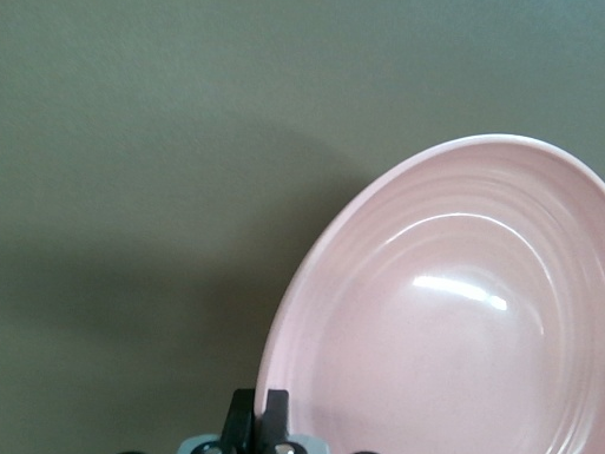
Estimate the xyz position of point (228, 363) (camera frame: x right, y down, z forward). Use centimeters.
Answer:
(-3.9, 7.2, 23.7)

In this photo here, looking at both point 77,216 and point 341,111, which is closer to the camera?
point 77,216

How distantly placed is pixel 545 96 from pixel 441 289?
6.94 inches

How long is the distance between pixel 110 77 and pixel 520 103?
0.232m

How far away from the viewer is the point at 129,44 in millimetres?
202

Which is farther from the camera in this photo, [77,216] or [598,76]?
[598,76]

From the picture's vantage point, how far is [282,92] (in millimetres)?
230

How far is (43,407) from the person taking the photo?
208 millimetres

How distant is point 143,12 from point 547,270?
0.208 metres

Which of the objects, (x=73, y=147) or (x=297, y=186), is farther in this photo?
(x=297, y=186)

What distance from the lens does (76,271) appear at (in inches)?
8.10

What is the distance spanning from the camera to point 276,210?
23.6cm

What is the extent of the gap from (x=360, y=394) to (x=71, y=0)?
7.90 inches

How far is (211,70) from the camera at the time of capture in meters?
0.216

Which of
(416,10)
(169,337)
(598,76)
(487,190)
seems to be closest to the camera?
(487,190)

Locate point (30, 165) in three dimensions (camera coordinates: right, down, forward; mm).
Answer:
(-118, -27, 194)

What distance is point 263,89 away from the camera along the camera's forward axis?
22.6 cm

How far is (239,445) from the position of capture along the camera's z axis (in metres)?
0.123

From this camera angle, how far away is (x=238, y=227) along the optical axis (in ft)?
0.756

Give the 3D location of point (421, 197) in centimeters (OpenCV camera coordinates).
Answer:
(4.3, -1.1, 16.8)

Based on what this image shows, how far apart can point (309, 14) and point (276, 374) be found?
0.173 meters

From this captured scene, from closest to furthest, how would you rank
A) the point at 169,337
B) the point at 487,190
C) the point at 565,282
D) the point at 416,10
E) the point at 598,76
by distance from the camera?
the point at 487,190 < the point at 565,282 < the point at 169,337 < the point at 416,10 < the point at 598,76

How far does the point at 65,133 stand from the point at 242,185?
0.083 m
